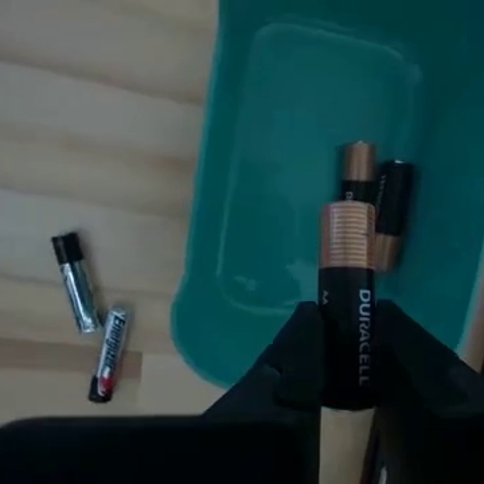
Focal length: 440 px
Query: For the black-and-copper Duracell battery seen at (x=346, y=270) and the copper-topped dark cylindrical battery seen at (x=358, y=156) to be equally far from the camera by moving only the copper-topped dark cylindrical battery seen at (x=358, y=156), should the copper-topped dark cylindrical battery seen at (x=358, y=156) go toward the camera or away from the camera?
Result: toward the camera
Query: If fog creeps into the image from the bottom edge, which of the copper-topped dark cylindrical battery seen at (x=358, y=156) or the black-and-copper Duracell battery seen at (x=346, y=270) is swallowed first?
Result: the black-and-copper Duracell battery
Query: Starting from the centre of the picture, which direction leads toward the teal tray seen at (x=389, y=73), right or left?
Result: right
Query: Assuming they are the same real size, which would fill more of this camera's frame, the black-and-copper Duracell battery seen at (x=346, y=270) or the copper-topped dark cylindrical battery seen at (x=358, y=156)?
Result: the black-and-copper Duracell battery
